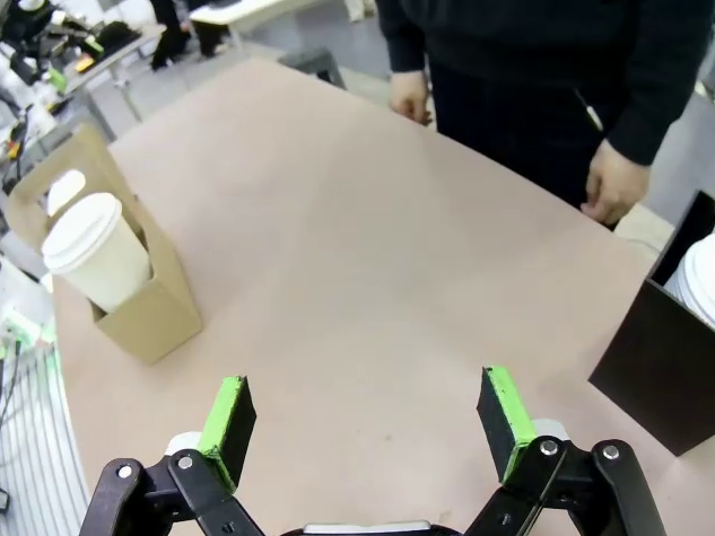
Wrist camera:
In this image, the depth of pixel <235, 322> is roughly 41.9 centimetres.
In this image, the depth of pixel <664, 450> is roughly 23.9 centimetres.
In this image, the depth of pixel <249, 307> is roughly 42.7 centimetres.
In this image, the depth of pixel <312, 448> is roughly 31.8 centimetres.
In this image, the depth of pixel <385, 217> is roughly 46.4 centimetres.
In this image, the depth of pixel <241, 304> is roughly 43.2 centimetres.
